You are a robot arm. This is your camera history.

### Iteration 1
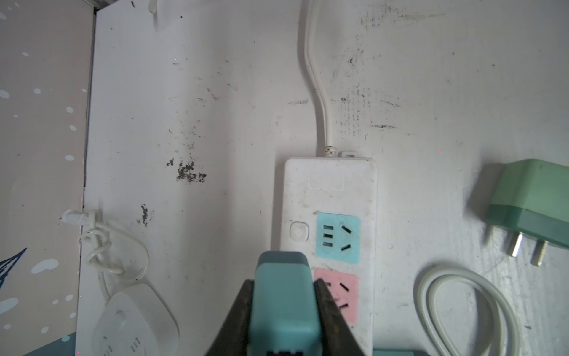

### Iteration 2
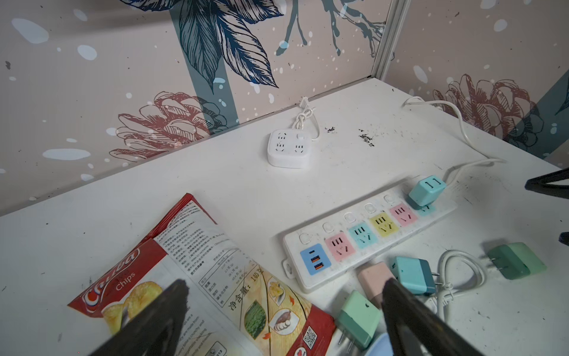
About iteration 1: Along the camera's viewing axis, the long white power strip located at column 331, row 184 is 16.6 cm out.

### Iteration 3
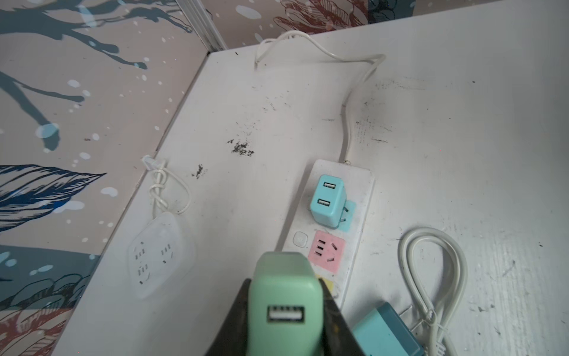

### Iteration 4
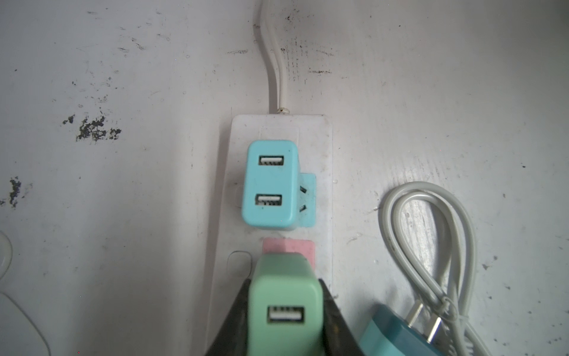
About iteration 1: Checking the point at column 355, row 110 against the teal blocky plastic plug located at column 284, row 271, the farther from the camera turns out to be the point at column 355, row 110.
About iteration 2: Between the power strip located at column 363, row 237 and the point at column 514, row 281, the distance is 22.4 cm.
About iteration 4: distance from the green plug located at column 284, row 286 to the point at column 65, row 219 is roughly 22.7 cm
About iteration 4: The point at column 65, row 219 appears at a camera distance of 18.2 cm.
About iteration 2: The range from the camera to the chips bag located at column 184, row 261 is 24.4 cm.
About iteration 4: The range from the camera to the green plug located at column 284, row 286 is 7.1 cm.
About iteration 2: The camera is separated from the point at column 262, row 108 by 60.2 cm.
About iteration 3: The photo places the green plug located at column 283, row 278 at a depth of 7.2 cm.
